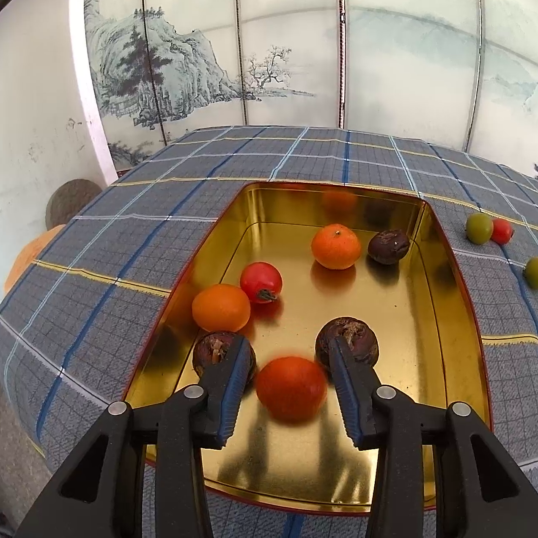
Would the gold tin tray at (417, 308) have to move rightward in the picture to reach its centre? no
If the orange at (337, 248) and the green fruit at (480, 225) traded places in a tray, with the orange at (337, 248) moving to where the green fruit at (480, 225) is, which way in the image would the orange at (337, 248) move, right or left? right
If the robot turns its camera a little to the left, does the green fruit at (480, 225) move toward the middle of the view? no
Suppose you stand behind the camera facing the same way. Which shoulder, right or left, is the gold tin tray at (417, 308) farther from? left
